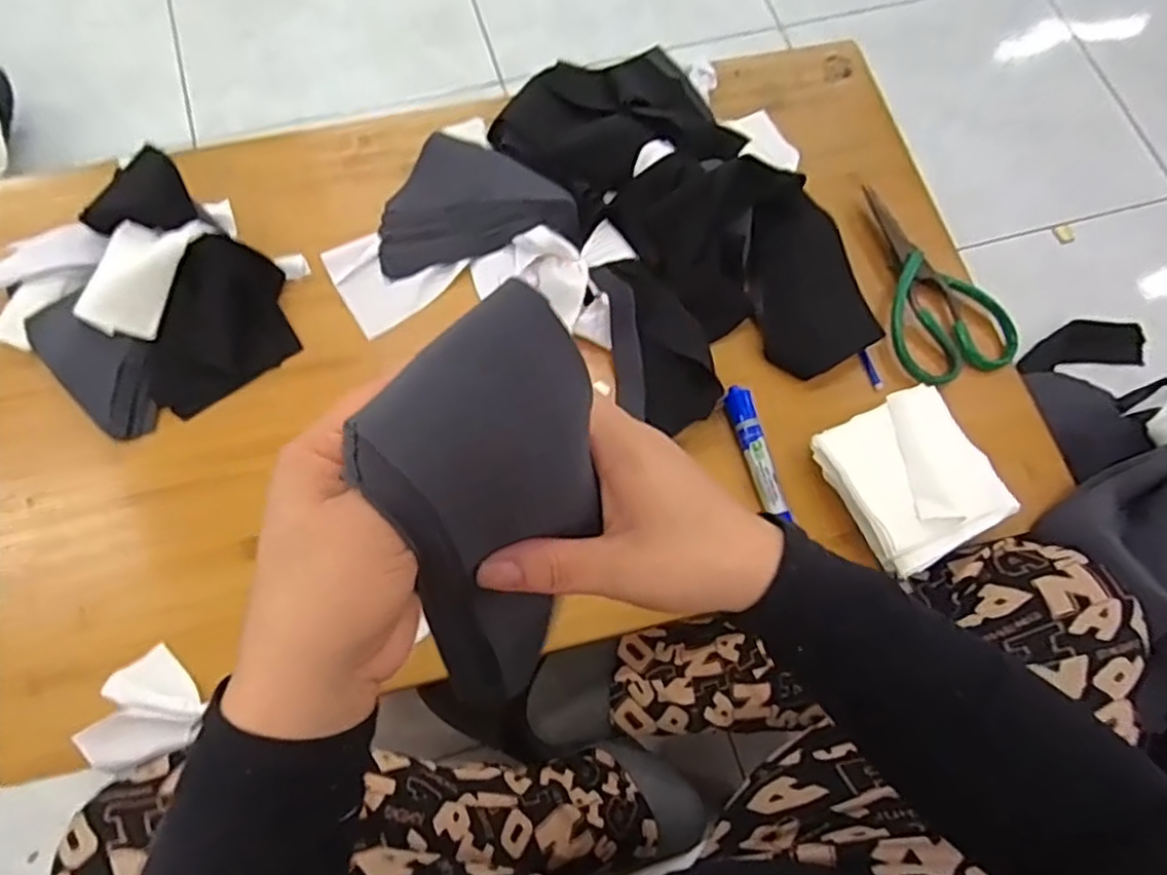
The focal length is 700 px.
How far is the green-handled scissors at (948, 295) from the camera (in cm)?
56.9
